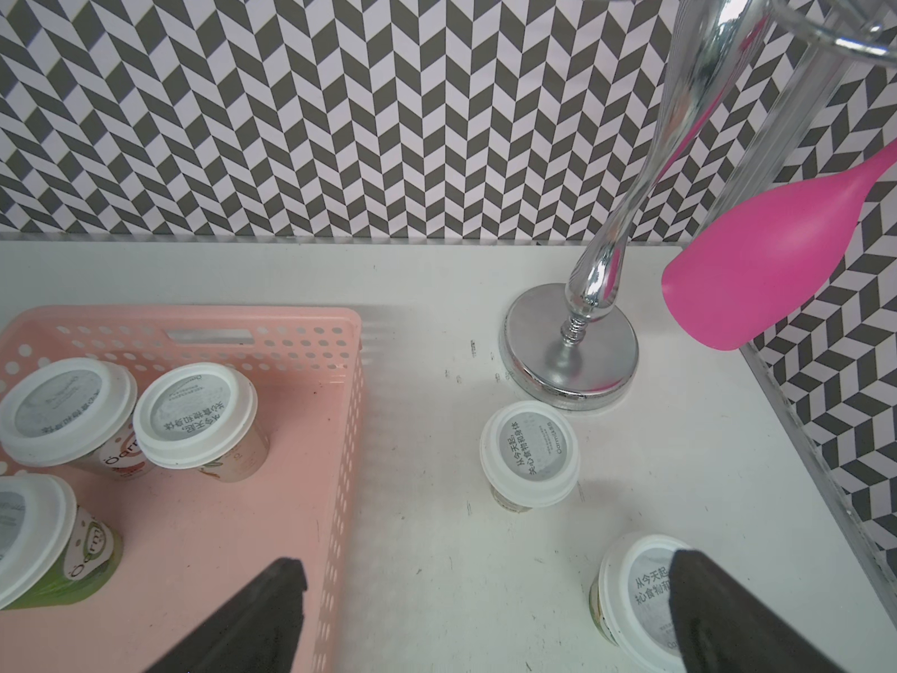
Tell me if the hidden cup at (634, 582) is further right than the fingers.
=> yes
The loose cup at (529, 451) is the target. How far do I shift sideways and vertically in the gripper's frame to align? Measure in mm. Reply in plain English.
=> The alignment correction needed for the loose cup at (529, 451) in gripper coordinates is 46 mm right and 92 mm down.
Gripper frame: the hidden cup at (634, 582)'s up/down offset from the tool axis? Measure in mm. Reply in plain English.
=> Measured in the wrist cam image, the hidden cup at (634, 582)'s vertical distance from the end effector's aim line is 134 mm down.
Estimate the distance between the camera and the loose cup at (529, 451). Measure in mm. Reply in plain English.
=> The camera's distance to the loose cup at (529, 451) comes out to 271 mm.
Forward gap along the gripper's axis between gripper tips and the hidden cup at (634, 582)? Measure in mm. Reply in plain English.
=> Measured along the approach axis, the fingertips are short of the hidden cup at (634, 582) by 87 mm.
